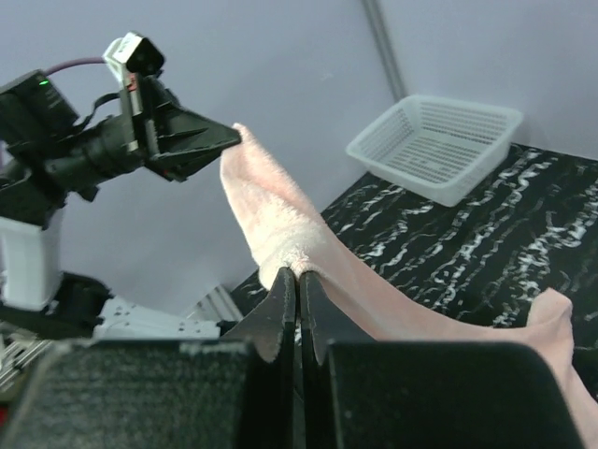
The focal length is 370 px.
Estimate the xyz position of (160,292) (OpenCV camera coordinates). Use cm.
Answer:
(-35.8, 16.0, 91.6)

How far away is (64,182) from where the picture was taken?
389 mm

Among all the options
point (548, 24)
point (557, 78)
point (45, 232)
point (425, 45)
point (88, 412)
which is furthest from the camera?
point (425, 45)

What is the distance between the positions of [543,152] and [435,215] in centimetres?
27.1

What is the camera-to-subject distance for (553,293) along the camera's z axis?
56.5cm

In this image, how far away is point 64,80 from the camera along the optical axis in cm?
65.6

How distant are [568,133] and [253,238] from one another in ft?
2.615

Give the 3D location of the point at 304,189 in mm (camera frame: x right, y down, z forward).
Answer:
(4, -108, 1008)

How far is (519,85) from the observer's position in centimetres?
73.5

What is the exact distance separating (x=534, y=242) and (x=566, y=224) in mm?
65

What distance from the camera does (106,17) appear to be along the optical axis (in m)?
0.647

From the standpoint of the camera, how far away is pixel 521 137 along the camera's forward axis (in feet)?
2.700

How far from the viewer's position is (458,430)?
0.097 feet

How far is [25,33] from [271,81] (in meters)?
0.457

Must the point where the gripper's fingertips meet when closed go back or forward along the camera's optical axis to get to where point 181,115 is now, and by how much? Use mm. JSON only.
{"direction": "forward", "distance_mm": 224}

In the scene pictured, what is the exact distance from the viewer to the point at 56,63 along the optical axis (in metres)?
0.637

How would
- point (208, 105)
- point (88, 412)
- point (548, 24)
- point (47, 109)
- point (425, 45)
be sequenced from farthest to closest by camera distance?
point (425, 45) → point (208, 105) → point (548, 24) → point (47, 109) → point (88, 412)

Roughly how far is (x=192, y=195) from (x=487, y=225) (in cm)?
64.6

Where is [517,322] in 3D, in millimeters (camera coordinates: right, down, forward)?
(346, 151, 586)

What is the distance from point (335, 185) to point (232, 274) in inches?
15.01

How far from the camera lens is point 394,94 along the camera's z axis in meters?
1.033

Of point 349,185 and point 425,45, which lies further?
point 349,185

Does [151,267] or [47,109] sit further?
[151,267]

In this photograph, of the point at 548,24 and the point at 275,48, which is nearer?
the point at 548,24

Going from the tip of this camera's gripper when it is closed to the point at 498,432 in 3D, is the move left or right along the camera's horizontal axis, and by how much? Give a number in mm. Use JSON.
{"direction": "right", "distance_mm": 18}

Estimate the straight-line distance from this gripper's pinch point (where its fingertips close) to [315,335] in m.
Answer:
0.068

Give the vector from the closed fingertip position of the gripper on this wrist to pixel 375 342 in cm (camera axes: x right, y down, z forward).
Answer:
(0.9, -0.8, -11.4)
